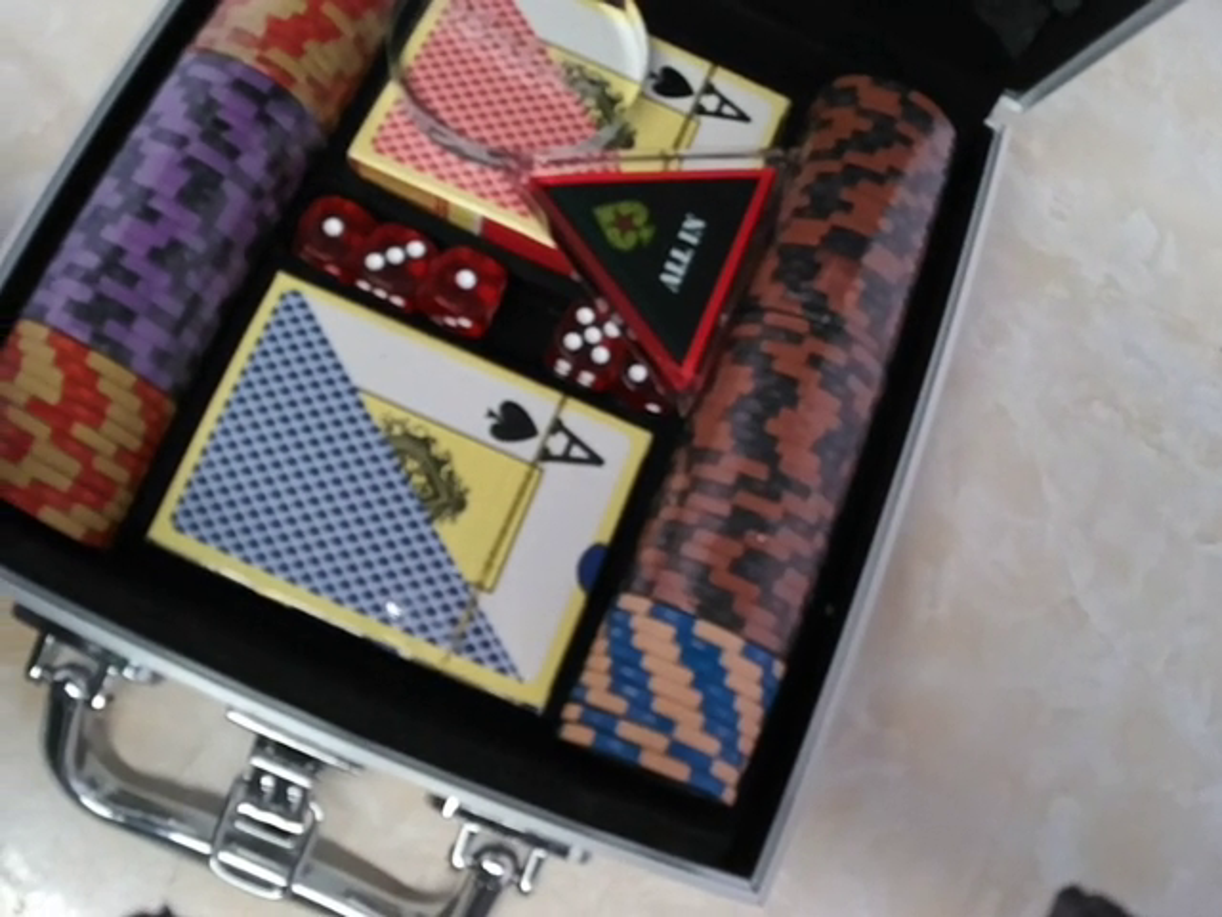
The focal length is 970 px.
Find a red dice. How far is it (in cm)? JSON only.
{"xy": [461, 297], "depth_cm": 21.9}
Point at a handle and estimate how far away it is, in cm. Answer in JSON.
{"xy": [260, 845], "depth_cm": 19.2}
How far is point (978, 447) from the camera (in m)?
0.256
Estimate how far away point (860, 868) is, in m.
0.228
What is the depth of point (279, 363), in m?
0.203
